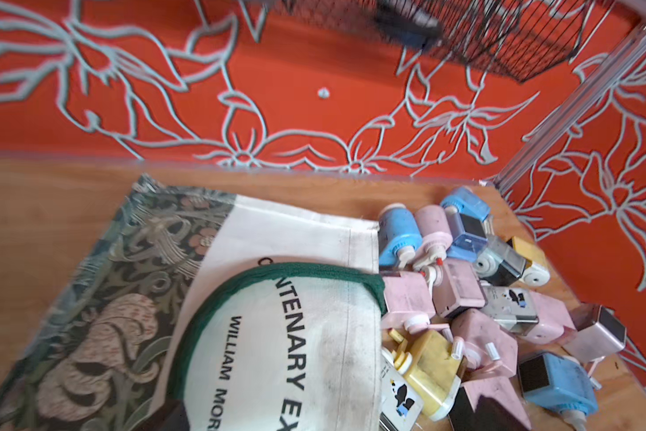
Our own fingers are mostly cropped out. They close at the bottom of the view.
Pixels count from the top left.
### Please find the distance between the pale pink sharpener at x=406, y=289 and the gripper's fingertips. Reply in plain English.
Estimated at 33.7 cm.

